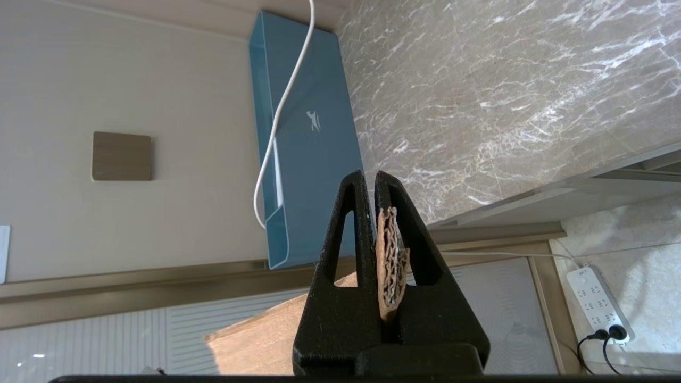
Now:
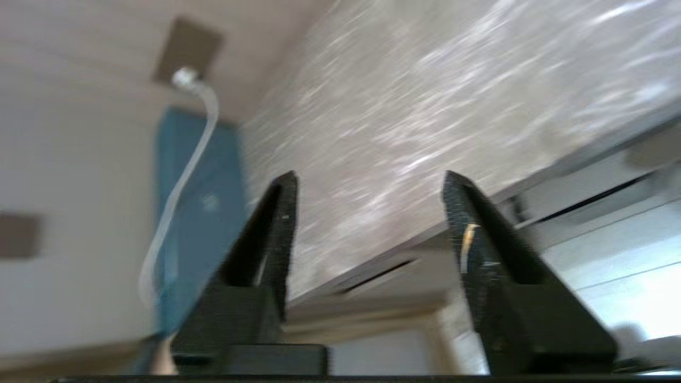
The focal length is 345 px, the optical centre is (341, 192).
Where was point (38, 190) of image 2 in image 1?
[146, 111]
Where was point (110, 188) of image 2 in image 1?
[210, 106]
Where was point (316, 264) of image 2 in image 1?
[446, 192]
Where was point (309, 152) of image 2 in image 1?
[434, 54]
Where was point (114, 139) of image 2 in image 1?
[207, 53]
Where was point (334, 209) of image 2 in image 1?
[472, 127]
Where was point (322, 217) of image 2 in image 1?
[454, 137]
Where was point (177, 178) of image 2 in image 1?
[276, 93]
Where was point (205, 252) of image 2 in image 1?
[312, 175]
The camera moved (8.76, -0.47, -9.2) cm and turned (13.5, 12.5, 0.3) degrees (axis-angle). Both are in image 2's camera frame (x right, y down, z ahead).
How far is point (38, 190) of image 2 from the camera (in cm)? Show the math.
In image 1: (146, 111)
Lens distortion: small
With the camera's turn undone = (146, 111) rotated by (-13.5, -12.5, -0.3) degrees = (39, 189)
Disparity in x = 39 - 38 = 1 px, too small to triangulate
Estimated depth ≈ 72.7 cm
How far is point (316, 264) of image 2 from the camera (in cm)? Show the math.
In image 1: (446, 192)
Lens distortion: small
With the camera's turn undone = (446, 192) rotated by (-13.5, -12.5, -0.3) degrees = (369, 273)
Disparity in x = 369 - 316 = 53 px
Pixels from centre = 369 - 341 = 28 px
Depth = (focal length * move right - pixels from centre * move ahead) / disparity = (345 * 8.76 - 28 * (-9.2)) / 53 = (3022.2 - (-257.6)) / 53 = 3279.8 / 53 = 61.9 cm
